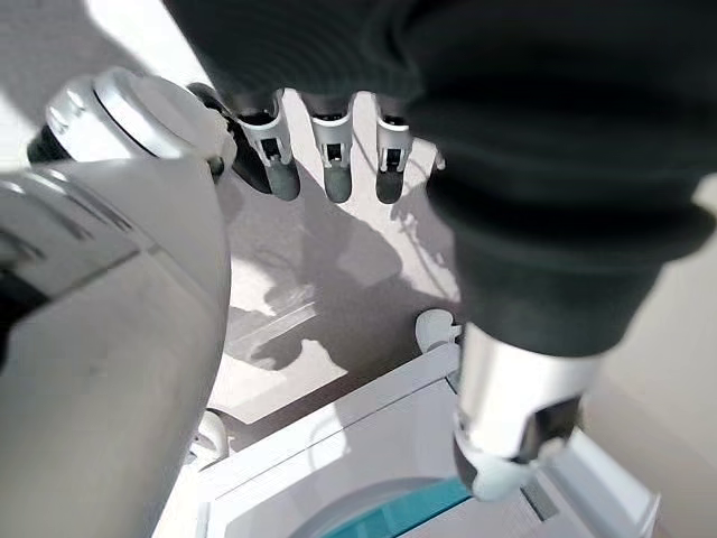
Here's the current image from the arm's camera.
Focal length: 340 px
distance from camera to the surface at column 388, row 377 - 70 centimetres
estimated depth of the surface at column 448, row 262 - 77 centimetres
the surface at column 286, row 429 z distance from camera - 70 centimetres
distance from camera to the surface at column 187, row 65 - 53 centimetres
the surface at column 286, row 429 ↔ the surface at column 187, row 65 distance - 65 centimetres
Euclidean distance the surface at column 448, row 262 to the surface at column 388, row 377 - 29 centimetres
